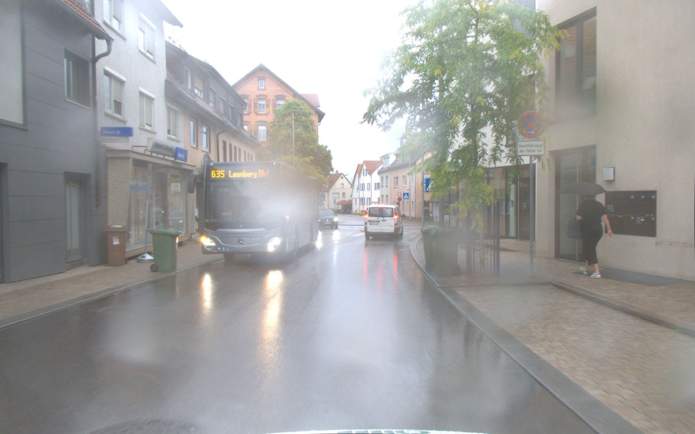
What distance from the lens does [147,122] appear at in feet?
70.8

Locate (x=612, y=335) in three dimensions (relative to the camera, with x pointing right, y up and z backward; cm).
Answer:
(318, -142, -717)

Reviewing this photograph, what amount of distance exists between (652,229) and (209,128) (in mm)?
24879

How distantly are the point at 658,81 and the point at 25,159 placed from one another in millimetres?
13389

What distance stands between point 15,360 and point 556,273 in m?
11.5

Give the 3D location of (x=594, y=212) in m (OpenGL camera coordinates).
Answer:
(5.01, 0.02, -12.15)

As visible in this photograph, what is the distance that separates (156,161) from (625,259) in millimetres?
14337

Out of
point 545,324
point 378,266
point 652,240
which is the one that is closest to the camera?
point 545,324

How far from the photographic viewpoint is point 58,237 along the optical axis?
13727 millimetres

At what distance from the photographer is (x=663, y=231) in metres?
12.0

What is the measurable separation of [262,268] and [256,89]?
54.1 m

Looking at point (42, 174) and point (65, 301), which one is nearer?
point (65, 301)

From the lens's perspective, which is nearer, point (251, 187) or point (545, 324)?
point (545, 324)

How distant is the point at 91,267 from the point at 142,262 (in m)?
1.73

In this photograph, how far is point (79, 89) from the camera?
15616 mm

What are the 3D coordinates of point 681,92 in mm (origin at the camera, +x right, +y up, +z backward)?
(6470, 2279, -11536)

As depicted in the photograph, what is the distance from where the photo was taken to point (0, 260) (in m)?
11.7

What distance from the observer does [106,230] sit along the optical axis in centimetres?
1650

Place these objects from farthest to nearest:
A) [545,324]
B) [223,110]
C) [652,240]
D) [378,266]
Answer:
[223,110] → [378,266] → [652,240] → [545,324]

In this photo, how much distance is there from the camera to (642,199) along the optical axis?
12.5 meters

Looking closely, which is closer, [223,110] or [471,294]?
[471,294]

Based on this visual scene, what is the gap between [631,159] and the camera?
1283 cm

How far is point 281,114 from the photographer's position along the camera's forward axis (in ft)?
210
